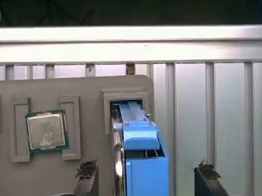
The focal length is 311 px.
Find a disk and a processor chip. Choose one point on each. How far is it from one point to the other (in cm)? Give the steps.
Disk: pixel (144, 164), depth: about 14.8 cm
Processor chip: pixel (47, 132), depth: about 28.4 cm
Gap across the image: about 8.0 cm
Depth gap = 28.4 - 14.8 = 13.6 cm
Total distance = sqrt(gap across the image^2 + depth gap^2) = sqrt(8.0^2 + 13.6^2) = 15.8 cm
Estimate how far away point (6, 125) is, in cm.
29.2
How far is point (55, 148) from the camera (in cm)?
28.5
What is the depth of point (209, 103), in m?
0.310
